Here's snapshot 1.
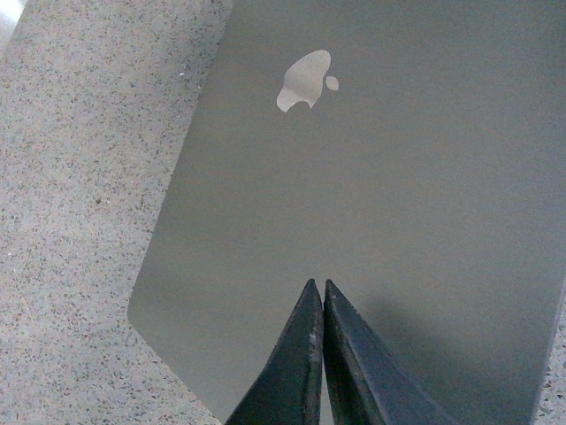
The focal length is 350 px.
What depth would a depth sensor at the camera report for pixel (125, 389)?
About 0.225m.
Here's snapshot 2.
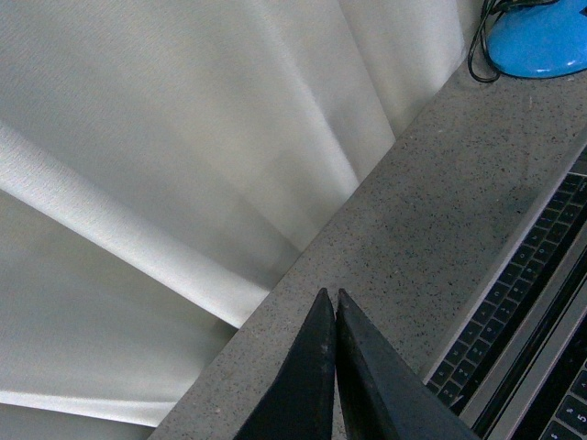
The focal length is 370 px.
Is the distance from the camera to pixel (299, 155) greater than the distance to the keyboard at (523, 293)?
Yes.
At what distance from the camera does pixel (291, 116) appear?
About 0.331m.
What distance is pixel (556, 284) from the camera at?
About 0.266m.
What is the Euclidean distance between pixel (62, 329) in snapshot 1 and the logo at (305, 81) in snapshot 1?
About 0.236m.
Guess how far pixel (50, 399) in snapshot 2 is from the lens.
About 0.267m.
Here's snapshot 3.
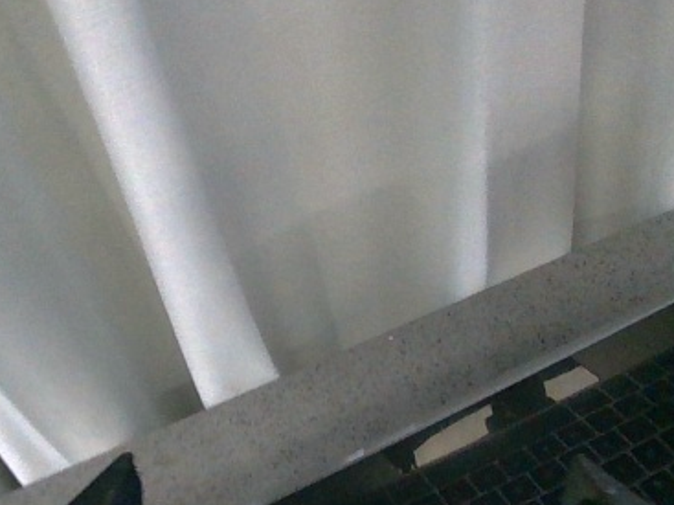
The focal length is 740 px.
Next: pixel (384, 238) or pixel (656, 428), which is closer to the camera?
Pixel (656, 428).
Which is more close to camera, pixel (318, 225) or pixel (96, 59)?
Pixel (96, 59).
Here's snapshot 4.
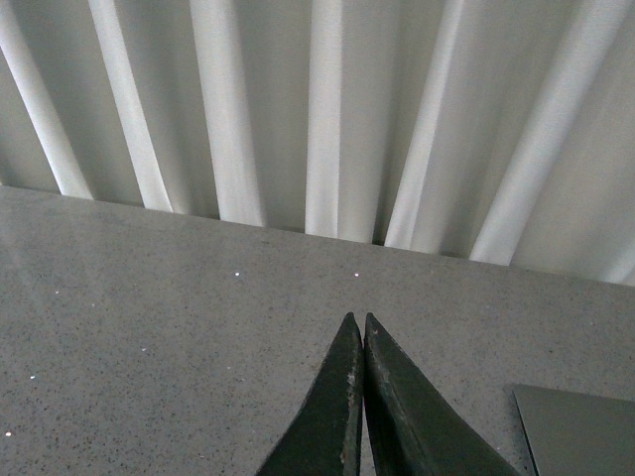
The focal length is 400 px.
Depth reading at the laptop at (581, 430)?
About 0.365m.
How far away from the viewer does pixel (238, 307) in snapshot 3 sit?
About 0.431m.
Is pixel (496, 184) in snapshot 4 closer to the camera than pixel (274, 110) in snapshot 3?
No.
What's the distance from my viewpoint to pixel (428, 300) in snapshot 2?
About 0.311m.
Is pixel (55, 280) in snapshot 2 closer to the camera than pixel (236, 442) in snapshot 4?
Yes.
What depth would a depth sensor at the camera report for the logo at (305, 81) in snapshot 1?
About 0.215m.
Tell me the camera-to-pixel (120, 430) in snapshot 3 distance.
About 0.462m.
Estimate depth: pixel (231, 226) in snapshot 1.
About 0.216m.
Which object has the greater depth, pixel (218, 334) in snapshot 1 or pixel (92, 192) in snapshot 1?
Pixel (92, 192) in snapshot 1.
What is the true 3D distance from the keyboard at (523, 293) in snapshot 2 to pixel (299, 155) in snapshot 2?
About 0.227m.
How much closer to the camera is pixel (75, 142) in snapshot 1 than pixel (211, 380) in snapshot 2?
0.098m.
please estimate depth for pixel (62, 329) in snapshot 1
About 0.246m.
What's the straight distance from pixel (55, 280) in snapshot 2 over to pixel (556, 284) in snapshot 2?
About 0.374m.
